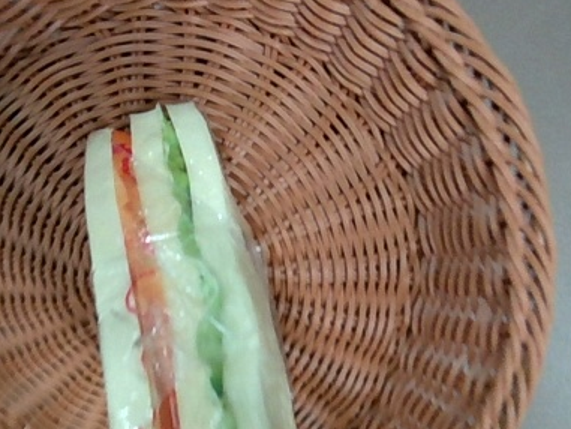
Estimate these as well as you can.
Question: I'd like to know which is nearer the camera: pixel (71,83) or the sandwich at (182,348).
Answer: sandwich at (182,348)

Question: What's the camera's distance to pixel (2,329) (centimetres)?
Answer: 25.0

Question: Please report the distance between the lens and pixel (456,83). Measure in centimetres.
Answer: 20.1

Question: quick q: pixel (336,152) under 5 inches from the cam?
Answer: no

